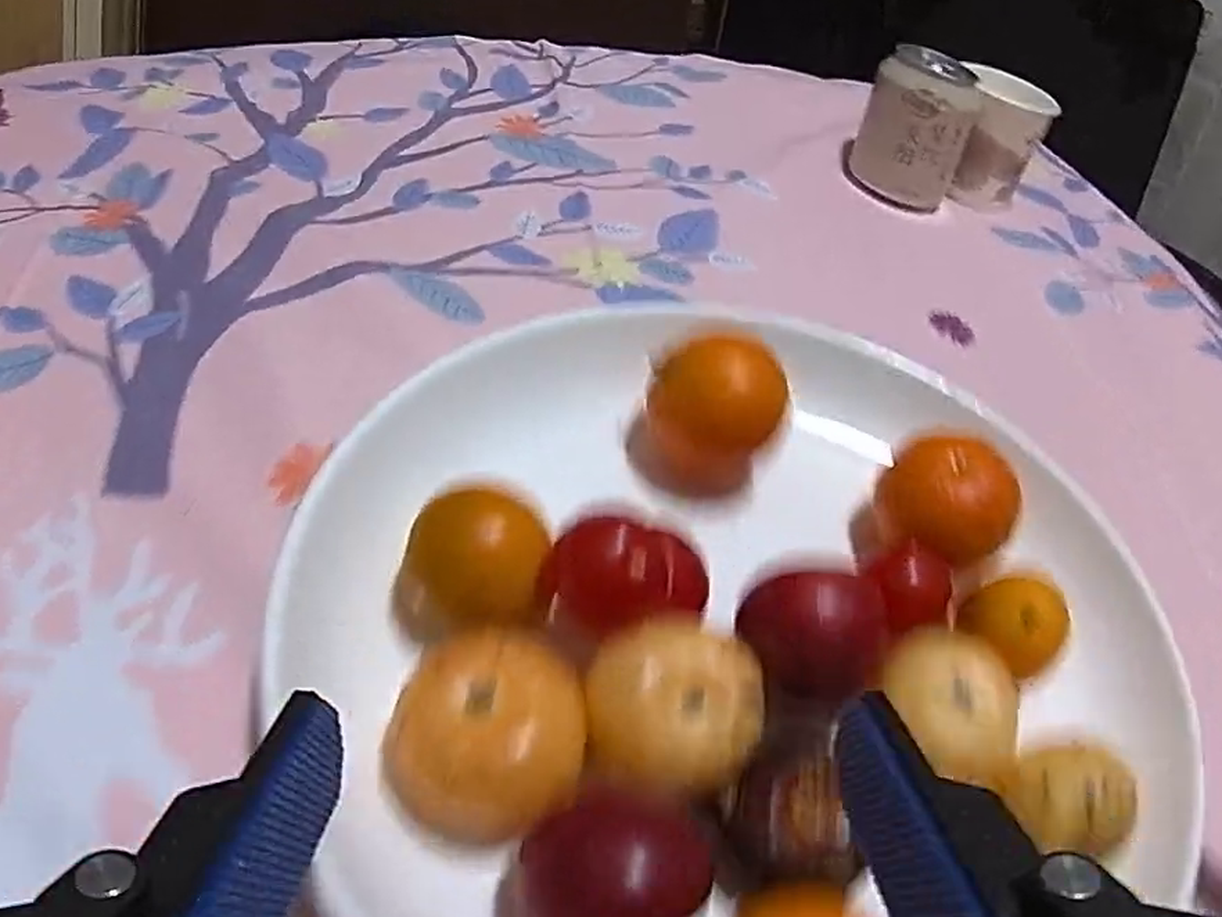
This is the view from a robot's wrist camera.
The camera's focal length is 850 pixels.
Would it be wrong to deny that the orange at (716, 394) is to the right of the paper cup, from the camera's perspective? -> no
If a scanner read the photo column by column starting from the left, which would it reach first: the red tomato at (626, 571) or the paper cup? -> the red tomato
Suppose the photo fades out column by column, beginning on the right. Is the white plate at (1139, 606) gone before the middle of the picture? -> yes
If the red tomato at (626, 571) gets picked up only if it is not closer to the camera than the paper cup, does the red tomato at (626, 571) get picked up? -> no
